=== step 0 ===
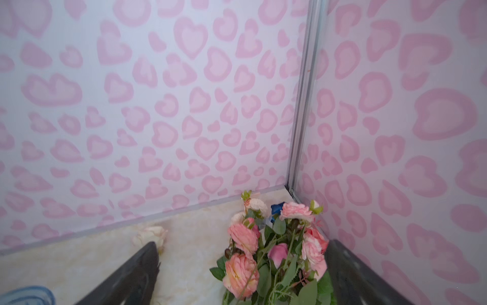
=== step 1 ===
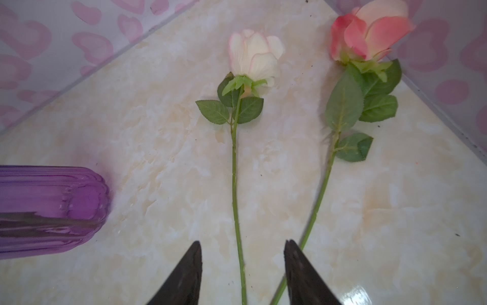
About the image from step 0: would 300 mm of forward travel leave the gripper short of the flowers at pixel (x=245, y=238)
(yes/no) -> No
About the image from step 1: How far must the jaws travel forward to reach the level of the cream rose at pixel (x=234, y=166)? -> ~135 mm
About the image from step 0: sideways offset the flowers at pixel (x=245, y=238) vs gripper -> Right: 11 mm
